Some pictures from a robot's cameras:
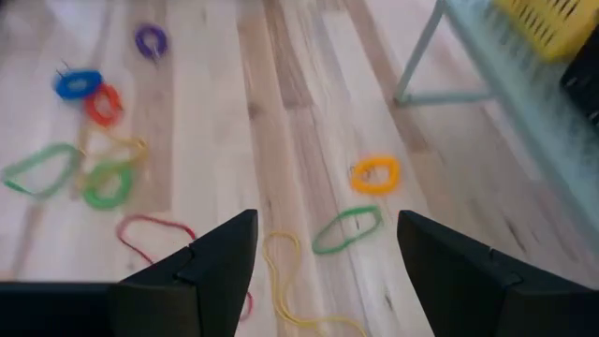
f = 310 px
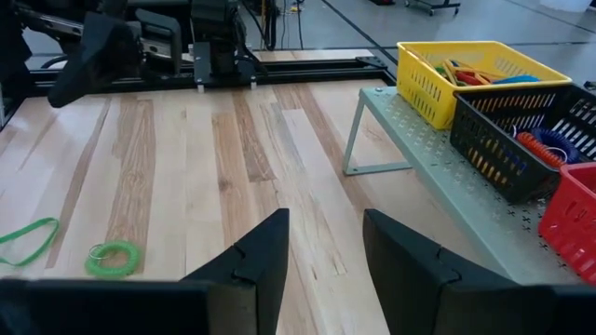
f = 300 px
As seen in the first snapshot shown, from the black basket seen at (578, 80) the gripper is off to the left.
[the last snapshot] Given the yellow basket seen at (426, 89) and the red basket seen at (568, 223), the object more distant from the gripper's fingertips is the yellow basket.
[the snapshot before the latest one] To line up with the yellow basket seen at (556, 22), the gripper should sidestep right.
